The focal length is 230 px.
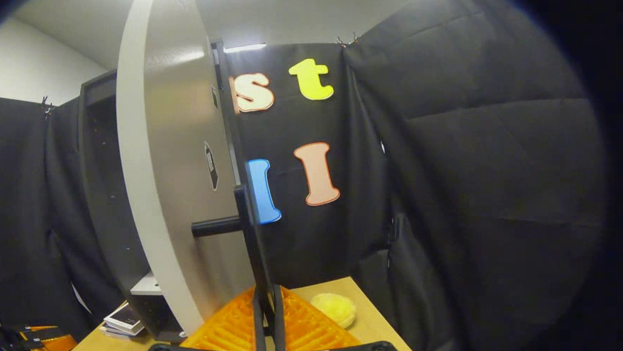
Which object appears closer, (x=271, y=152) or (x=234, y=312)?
(x=234, y=312)

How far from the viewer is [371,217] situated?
104.5 cm

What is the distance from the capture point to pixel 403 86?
0.812 metres

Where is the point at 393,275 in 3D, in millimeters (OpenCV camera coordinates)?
(424, 526, 945)

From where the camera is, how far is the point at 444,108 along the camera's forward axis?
0.664 metres

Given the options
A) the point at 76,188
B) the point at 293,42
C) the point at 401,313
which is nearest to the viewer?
the point at 76,188

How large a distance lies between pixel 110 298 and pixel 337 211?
118.1 centimetres

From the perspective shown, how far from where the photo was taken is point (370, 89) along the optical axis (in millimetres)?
999

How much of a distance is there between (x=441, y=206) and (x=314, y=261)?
651 mm

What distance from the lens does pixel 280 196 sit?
97.5 centimetres

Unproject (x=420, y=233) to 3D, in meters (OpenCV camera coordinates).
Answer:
(0.479, 0.263, 0.856)

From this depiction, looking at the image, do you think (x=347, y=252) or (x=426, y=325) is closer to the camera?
(x=426, y=325)

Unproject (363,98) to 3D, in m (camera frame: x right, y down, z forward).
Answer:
(0.278, -0.437, 1.057)

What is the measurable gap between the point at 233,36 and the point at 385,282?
67.18 inches

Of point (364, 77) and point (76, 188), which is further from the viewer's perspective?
point (364, 77)

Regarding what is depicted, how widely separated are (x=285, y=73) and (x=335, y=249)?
1.031m

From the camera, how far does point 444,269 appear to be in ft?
2.352

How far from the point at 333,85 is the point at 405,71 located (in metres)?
0.421

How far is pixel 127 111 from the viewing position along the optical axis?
0.239ft

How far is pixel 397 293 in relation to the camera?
2.993 ft

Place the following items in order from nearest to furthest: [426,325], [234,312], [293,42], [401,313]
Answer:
[234,312] → [426,325] → [401,313] → [293,42]

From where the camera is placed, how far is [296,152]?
3.339 ft

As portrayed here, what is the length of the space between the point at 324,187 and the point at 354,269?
1.713ft
